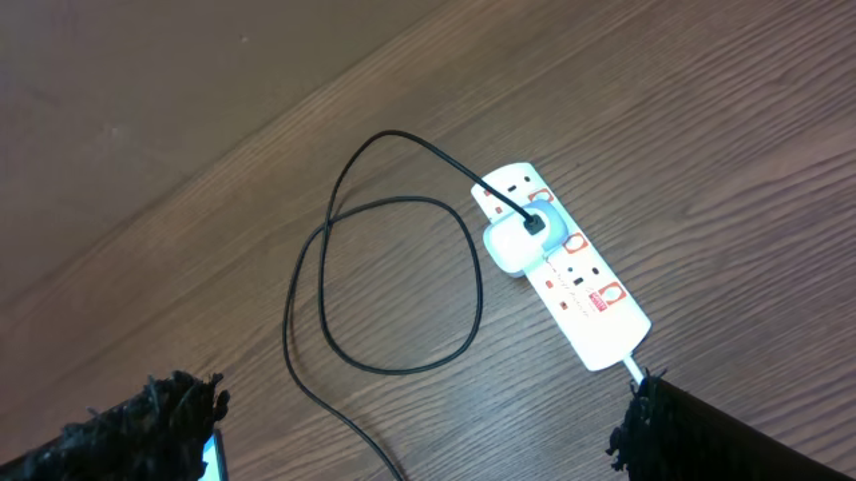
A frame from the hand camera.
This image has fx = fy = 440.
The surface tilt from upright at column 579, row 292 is 87 degrees.
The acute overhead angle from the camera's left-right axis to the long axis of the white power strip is 62 degrees.
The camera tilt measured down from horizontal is 65 degrees.
